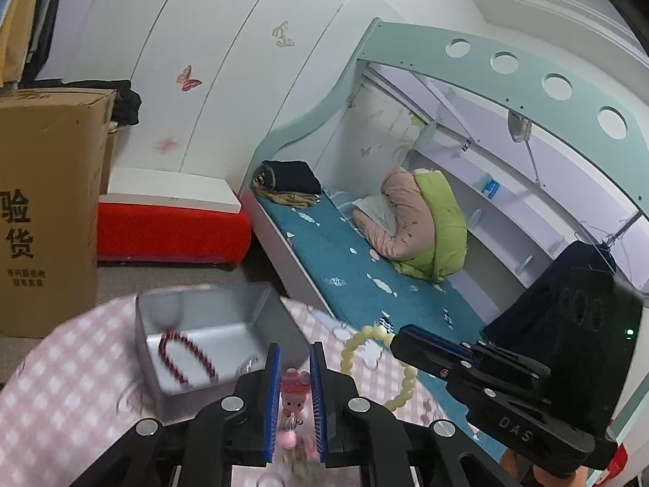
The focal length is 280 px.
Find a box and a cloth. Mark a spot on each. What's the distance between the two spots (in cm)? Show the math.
Box: at (112, 139), depth ~ 76.9 cm
Cloth: at (275, 175), depth ~ 132.9 cm
Offset in the image plane ~ 57.7 cm
Depth offset = 132.9 - 76.9 = 56.0 cm
Total distance = sqrt(offset in the image plane**2 + depth offset**2) = sqrt(57.7**2 + 56.0**2) = 80.4 cm
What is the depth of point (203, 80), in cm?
102.0
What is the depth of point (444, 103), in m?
1.16
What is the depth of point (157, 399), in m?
0.18
